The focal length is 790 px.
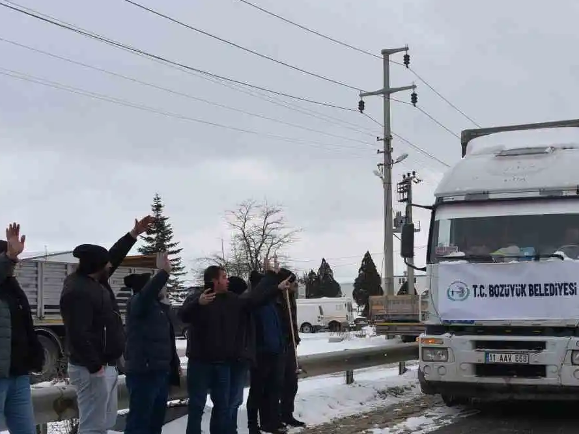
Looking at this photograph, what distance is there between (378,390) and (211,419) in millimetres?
4417

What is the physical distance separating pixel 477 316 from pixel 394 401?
265cm

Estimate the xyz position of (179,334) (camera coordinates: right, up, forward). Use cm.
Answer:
(-245, -264, 1804)

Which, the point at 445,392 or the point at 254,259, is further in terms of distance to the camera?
the point at 254,259

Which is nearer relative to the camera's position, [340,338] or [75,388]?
[75,388]

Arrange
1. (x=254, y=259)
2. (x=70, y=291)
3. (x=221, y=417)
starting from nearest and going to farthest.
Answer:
(x=70, y=291) → (x=221, y=417) → (x=254, y=259)

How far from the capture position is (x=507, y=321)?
851cm

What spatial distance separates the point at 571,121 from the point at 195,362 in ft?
22.6

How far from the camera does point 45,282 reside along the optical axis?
1659cm

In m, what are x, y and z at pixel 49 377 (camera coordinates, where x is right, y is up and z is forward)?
(-3.52, -2.39, 12.07)

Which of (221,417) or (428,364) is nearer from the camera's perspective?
(221,417)

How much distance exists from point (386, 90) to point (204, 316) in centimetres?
2377

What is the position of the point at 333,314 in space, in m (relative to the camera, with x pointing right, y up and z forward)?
(2.89, -6.46, 52.10)

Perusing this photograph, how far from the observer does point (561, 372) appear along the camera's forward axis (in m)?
8.20

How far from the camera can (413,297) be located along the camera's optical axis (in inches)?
970

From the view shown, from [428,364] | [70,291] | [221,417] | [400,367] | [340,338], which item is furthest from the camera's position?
[340,338]

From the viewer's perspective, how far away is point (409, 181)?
4815 cm

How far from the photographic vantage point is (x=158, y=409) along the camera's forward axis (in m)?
6.72

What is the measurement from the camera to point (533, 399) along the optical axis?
863 centimetres

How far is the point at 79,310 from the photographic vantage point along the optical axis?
580 centimetres

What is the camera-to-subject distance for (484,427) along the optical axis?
8.48 m

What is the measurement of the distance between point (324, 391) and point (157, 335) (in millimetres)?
4319

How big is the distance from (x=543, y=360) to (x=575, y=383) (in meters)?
0.41
